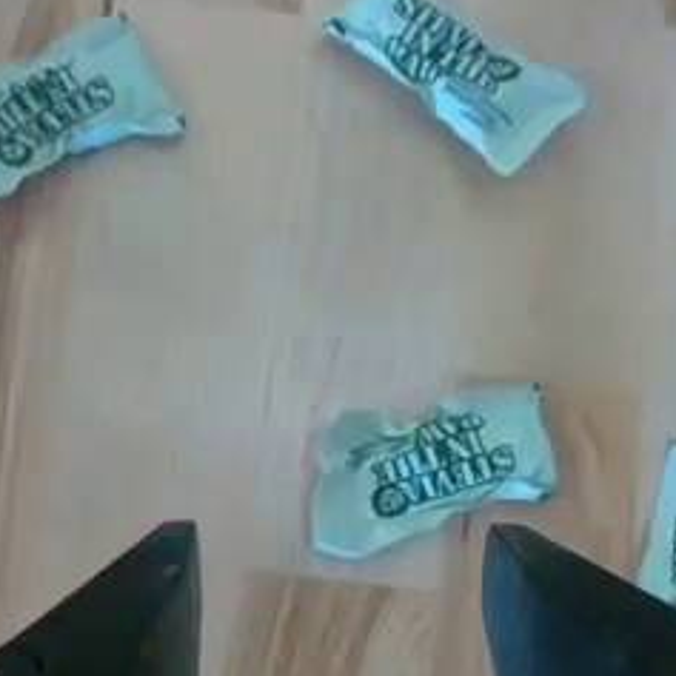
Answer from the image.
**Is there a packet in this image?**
Yes

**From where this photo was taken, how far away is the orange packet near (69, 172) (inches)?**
Not visible

